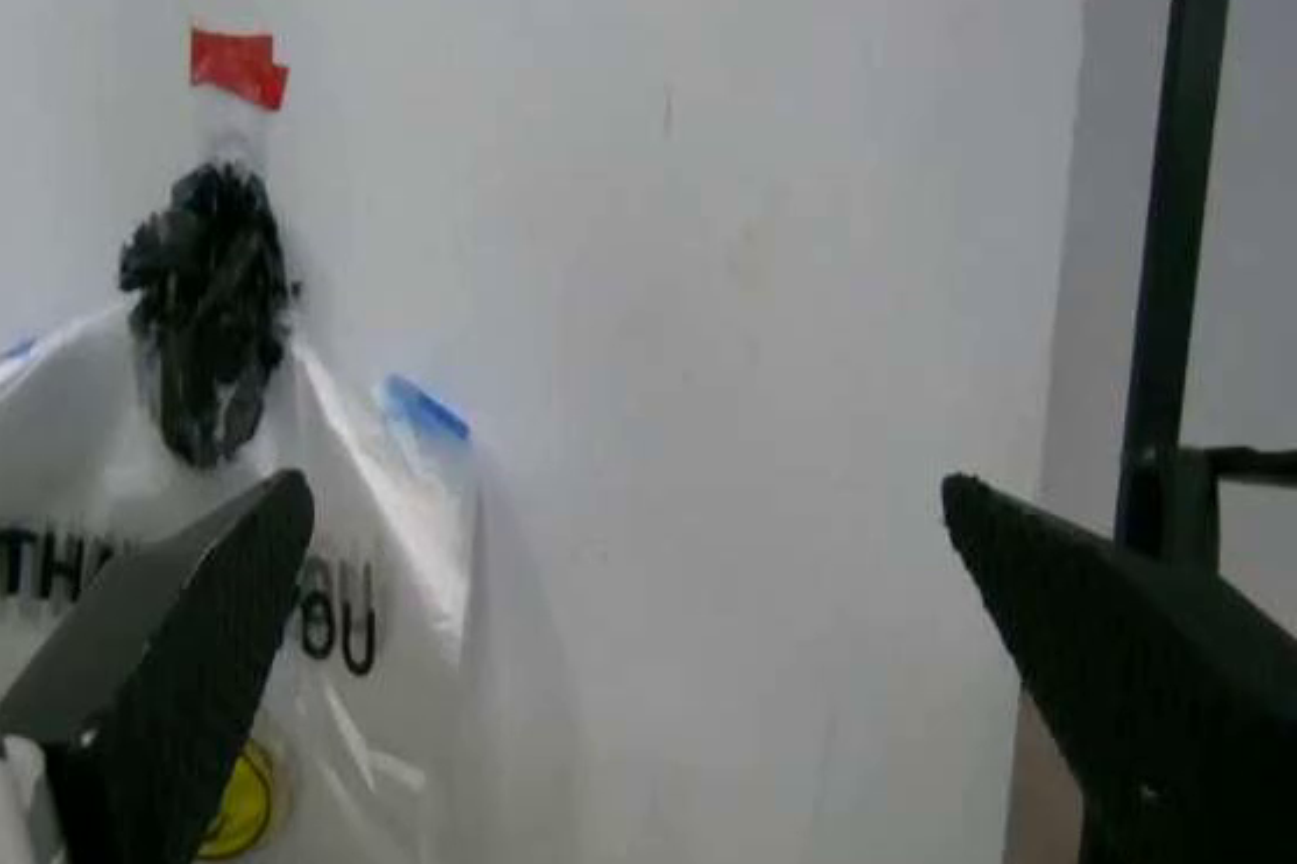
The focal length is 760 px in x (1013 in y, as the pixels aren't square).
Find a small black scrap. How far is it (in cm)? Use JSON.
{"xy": [203, 266], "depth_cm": 41.6}
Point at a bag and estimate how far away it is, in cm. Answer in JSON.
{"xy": [43, 471], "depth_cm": 42.6}
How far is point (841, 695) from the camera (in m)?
0.473
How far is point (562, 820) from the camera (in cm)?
47.2
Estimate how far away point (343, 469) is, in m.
0.418
